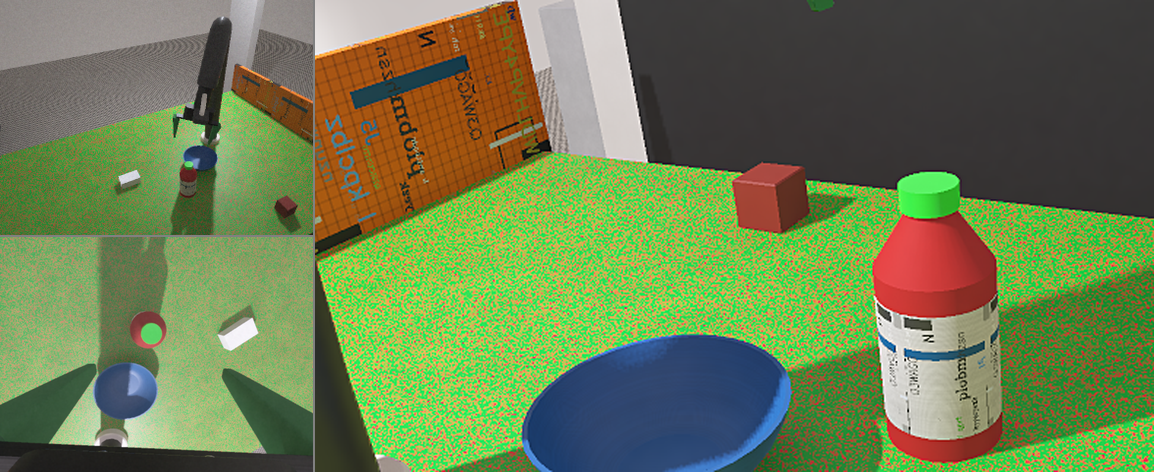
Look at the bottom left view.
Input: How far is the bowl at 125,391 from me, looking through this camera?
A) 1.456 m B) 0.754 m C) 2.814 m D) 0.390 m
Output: D
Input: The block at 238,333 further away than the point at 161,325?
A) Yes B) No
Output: A
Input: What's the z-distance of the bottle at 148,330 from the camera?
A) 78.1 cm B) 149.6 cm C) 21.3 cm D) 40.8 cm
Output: C
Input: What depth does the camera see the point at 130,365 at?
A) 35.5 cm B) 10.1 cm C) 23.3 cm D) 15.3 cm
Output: A
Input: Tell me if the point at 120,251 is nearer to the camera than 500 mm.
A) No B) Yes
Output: B
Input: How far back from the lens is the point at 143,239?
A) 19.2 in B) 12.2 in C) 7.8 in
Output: B
